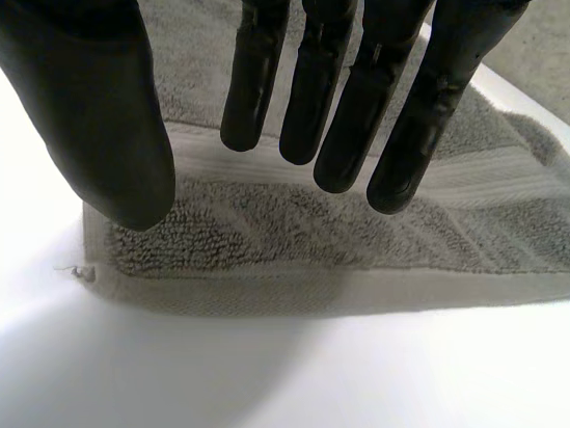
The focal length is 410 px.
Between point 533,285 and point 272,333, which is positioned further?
point 533,285

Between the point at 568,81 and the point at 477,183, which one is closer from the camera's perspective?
the point at 477,183

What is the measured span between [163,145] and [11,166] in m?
0.096

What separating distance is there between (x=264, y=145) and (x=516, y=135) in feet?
0.608

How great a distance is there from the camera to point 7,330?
0.108 metres

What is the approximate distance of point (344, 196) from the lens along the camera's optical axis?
0.198 metres

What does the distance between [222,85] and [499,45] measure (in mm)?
612

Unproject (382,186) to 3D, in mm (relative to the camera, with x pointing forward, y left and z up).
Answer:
(119, -28, 8)

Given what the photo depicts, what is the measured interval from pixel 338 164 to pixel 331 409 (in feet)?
0.262

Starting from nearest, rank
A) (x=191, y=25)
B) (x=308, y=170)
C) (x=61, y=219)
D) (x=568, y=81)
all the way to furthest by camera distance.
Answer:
1. (x=61, y=219)
2. (x=308, y=170)
3. (x=191, y=25)
4. (x=568, y=81)

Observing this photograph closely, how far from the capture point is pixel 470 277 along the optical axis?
209 millimetres

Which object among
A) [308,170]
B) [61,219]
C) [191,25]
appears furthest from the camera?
[191,25]

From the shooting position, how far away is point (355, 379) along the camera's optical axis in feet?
0.474

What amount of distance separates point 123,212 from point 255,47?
79 millimetres

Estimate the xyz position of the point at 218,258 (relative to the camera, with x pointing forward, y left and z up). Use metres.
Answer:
(0.146, 0.024, -0.016)

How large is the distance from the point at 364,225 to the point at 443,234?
54mm

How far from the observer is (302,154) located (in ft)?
0.486

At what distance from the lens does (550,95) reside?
2.103ft

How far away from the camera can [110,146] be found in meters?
0.066

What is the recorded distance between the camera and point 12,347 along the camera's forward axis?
0.106 m

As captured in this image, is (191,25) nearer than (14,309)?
No

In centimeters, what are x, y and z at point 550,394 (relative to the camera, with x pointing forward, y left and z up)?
(18.4, -11.7, -7.9)

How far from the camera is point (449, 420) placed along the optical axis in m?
0.152
